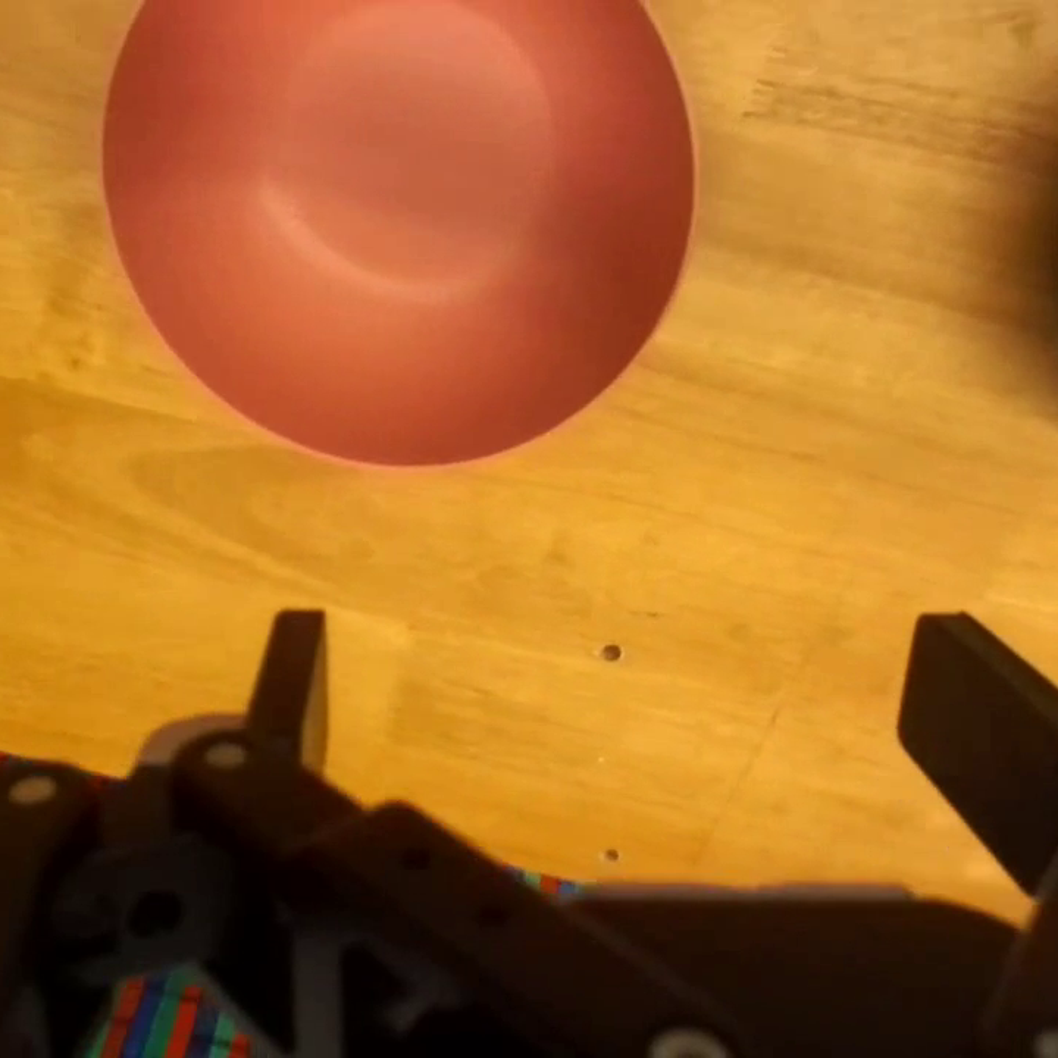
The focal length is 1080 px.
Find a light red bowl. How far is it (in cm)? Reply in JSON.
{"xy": [398, 166], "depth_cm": 36.0}
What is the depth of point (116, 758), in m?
0.545
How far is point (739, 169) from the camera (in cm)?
35.0
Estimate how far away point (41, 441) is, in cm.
44.1
